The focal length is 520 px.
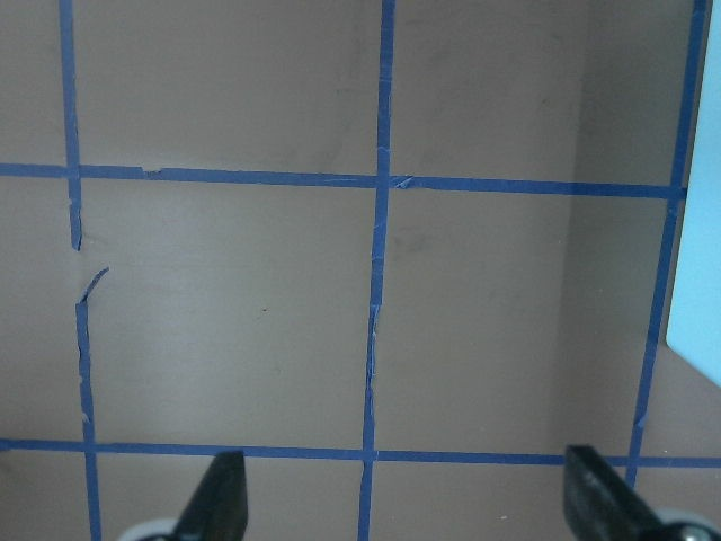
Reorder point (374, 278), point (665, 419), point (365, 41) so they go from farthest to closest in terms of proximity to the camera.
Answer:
point (665, 419), point (374, 278), point (365, 41)

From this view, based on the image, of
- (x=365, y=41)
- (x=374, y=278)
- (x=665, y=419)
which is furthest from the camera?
(x=665, y=419)

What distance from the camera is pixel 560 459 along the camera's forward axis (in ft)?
1.556

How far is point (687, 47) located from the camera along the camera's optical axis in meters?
0.402

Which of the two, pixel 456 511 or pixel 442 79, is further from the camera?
pixel 456 511

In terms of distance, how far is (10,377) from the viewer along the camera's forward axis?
1.487ft

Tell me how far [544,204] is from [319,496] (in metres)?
0.326

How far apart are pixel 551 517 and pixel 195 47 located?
1.670 ft

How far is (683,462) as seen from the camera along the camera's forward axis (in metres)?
0.476

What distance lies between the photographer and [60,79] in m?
0.402

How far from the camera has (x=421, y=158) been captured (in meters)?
0.417

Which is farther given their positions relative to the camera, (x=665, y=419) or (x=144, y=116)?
(x=665, y=419)

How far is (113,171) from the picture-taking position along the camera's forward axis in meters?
0.417

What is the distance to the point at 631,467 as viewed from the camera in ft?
1.562

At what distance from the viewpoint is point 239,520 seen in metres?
0.139

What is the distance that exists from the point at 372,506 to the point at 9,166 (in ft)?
1.389

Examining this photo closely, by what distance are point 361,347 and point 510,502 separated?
20.4cm

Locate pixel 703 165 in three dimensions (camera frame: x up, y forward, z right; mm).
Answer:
(82, 406, 265)

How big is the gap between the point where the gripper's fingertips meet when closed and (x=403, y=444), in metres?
0.326

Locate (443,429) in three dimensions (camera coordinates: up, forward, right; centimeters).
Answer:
(-14.2, 46.7, 7.2)

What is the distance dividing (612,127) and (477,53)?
123 mm

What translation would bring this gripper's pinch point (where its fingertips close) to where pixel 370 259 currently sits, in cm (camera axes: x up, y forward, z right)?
(6.7, 27.4, -0.6)

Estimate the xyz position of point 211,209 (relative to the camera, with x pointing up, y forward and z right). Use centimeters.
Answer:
(5.0, 42.4, -12.3)

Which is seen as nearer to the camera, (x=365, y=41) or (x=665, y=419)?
(x=365, y=41)

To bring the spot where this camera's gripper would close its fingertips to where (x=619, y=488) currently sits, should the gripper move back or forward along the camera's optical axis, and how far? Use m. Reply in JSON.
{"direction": "back", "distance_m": 0.041}

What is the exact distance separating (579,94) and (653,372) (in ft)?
0.811

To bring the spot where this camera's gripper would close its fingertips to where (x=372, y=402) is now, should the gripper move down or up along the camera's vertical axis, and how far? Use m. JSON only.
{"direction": "down", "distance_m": 0.059}
